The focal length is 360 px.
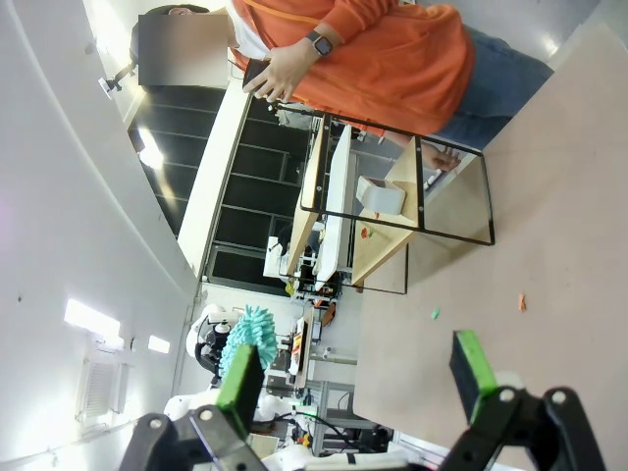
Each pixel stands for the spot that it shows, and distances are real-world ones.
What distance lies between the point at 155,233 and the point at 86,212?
131.0cm

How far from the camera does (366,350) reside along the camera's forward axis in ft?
4.27

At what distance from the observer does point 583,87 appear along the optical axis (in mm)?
370

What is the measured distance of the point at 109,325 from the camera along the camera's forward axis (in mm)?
2791

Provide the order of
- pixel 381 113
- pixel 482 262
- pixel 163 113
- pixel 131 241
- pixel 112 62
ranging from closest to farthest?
pixel 482 262 < pixel 381 113 < pixel 112 62 < pixel 131 241 < pixel 163 113

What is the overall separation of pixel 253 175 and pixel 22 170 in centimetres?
352.7

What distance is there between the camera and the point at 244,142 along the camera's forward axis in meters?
4.90

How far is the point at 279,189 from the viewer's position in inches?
191.70

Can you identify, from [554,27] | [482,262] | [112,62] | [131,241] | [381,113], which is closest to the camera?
[482,262]

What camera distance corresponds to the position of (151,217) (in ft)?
11.28

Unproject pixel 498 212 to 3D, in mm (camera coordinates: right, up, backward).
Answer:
(353, 63, -594)

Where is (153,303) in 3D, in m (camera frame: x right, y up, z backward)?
(-1.748, -0.648, -3.779)

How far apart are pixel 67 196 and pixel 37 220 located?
32.4cm

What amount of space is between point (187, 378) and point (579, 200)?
200.65 inches

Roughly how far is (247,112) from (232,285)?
8.163ft

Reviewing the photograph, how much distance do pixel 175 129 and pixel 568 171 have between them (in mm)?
5060

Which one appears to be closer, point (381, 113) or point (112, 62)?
point (381, 113)

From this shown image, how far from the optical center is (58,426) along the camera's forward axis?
75.56 inches

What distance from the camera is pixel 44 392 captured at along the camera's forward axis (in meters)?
1.81

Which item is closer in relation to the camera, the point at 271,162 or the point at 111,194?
the point at 111,194

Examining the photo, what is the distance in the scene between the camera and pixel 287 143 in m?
4.96

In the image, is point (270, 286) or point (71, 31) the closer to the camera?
point (71, 31)

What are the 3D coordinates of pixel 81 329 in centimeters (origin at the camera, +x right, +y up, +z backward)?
(-173.9, -63.7, -233.2)
